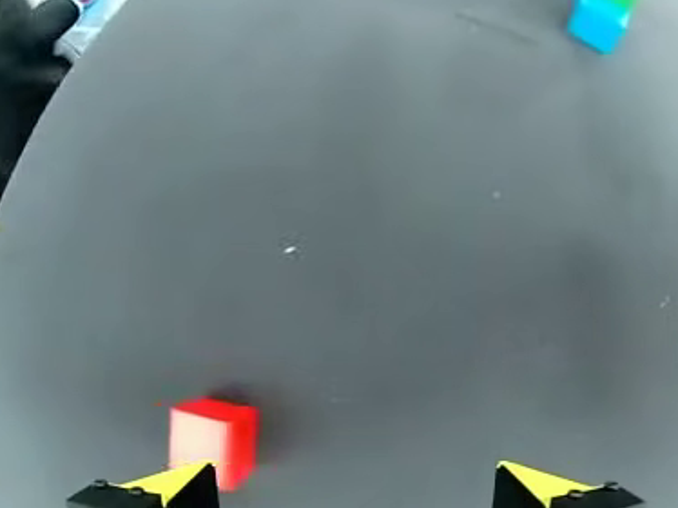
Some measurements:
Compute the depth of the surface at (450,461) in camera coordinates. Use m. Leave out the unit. 0.142
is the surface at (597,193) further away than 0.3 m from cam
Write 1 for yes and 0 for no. 0
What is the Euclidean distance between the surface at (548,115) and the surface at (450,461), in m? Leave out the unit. 0.178
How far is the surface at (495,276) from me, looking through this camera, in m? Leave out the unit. 0.157
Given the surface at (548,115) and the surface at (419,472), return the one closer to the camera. surface at (419,472)
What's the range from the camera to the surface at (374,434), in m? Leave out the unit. 0.150
